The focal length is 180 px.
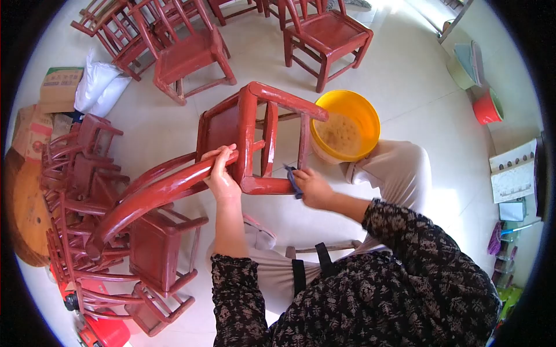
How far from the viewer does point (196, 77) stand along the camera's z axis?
0.97 m

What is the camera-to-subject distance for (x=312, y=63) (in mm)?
988

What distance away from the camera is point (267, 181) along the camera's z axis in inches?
17.11

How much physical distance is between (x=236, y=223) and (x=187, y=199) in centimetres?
63.1

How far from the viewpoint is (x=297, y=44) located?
664mm

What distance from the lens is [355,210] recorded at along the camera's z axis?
36.3 cm

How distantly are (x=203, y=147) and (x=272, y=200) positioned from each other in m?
0.38

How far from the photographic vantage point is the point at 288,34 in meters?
0.64

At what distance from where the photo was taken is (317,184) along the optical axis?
43.9 cm

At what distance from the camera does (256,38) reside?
1.14 m

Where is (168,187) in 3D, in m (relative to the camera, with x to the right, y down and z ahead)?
(-0.192, 0.022, 0.274)

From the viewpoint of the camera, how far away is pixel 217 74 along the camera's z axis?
3.031ft

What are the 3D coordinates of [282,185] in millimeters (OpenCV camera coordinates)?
(14, 26, 462)

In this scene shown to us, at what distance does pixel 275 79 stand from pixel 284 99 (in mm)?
962

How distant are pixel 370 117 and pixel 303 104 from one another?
30.8cm

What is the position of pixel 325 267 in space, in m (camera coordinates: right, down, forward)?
(0.121, 0.229, 0.387)

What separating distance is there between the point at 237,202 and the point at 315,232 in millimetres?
543
